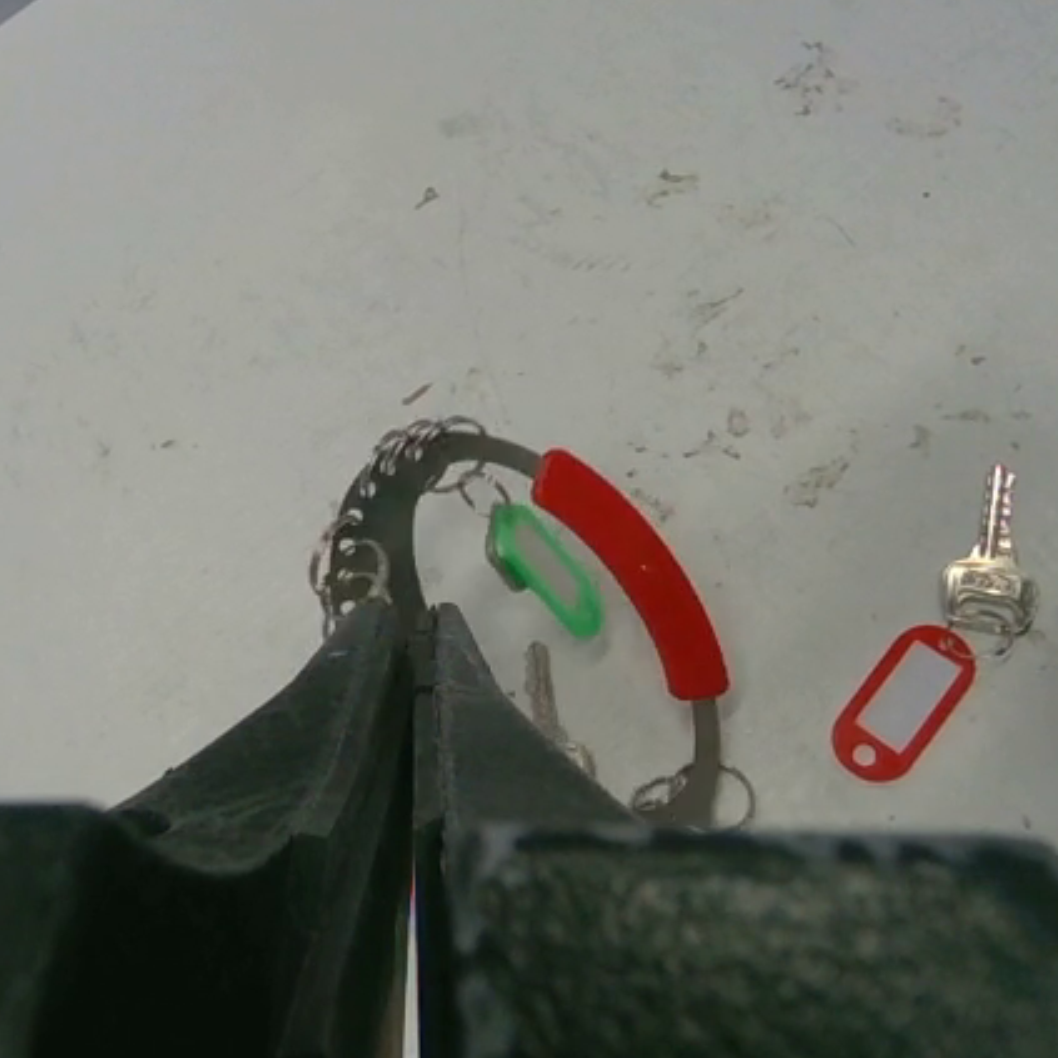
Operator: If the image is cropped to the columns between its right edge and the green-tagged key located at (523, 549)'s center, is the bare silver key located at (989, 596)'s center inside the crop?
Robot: yes
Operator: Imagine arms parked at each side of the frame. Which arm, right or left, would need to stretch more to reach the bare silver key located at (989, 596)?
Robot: left
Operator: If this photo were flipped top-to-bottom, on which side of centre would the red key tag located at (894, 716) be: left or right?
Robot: right
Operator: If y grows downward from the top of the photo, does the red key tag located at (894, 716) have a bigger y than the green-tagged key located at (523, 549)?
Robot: yes
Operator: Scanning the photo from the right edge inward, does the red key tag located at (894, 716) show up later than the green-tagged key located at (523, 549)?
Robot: no
